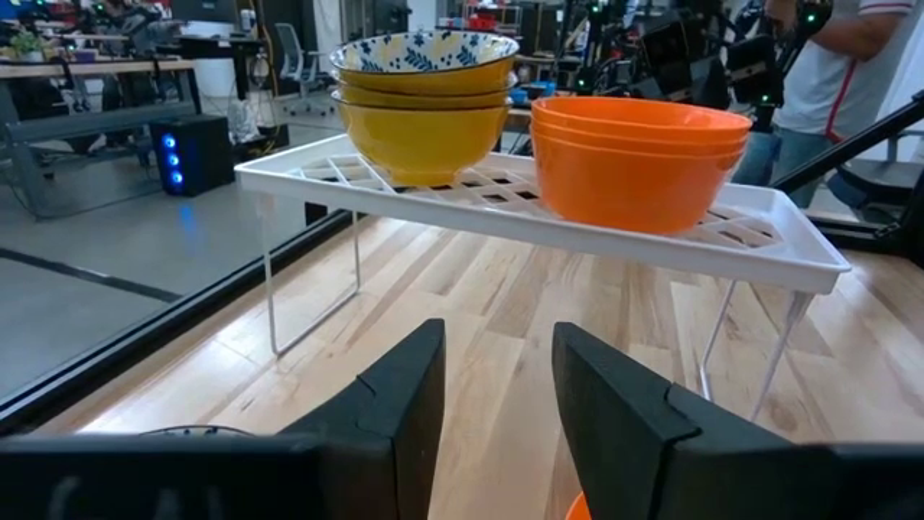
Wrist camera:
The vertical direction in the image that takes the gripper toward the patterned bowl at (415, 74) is up.
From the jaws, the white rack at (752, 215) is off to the right as seen in the photo.
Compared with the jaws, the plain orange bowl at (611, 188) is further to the right in the image.
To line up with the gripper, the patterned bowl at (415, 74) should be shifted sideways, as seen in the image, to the right.
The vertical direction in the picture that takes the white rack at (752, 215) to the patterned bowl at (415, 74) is up.
